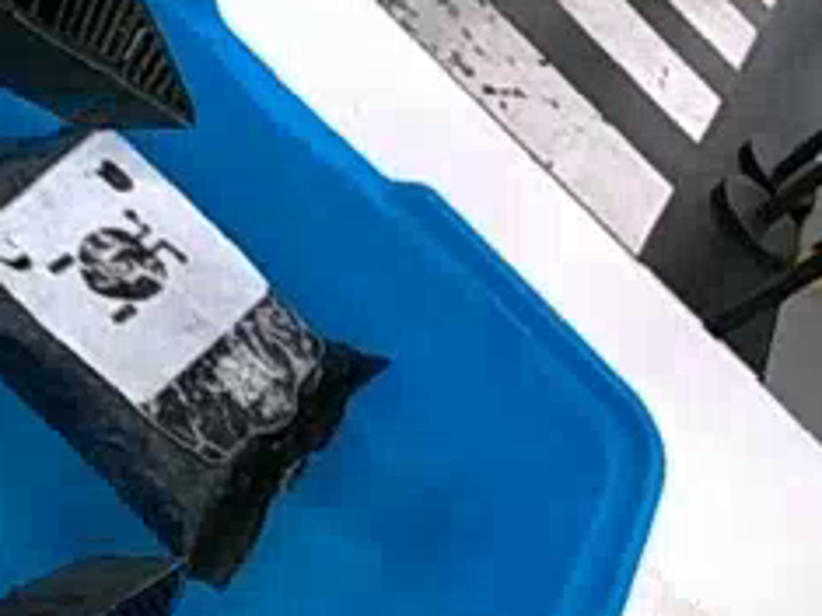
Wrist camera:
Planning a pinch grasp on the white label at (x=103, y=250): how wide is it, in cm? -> 6.2 centimeters.
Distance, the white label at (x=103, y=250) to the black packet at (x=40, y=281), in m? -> 0.019 meters.
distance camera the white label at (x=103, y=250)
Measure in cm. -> 20.3 centimeters.
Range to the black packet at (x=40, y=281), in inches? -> 7.5 inches.
